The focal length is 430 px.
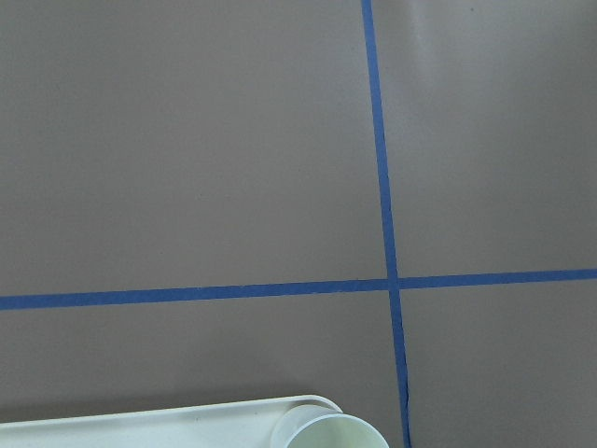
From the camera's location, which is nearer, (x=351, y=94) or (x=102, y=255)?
(x=102, y=255)

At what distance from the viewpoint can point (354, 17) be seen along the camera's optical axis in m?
0.425

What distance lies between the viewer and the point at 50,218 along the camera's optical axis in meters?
0.337

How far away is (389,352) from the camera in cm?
37.0

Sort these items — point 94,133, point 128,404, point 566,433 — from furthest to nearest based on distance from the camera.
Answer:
point 566,433 > point 94,133 > point 128,404

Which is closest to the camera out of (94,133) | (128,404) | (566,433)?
(128,404)

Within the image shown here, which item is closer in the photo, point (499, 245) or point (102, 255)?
point (102, 255)

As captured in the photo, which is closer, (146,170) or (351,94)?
(146,170)

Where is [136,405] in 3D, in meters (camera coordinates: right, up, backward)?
(-0.122, -0.134, -0.325)

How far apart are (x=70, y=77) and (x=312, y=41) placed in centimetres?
21.5

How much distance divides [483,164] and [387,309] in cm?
17.4

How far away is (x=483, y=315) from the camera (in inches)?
15.47

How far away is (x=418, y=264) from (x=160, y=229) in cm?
22.5

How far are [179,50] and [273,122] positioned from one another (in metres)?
0.104

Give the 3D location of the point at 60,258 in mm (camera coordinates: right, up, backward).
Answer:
(-184, -24, -333)

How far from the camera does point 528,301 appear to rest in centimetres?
40.4

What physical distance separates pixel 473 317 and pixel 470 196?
0.372 feet

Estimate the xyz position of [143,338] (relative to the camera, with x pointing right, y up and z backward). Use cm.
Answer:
(-12.0, -8.6, -33.4)

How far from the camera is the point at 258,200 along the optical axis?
0.372 metres

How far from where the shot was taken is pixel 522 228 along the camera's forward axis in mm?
418

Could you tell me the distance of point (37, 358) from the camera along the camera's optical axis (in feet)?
1.043

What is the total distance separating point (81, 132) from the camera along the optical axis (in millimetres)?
354

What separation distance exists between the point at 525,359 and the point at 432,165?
196 millimetres
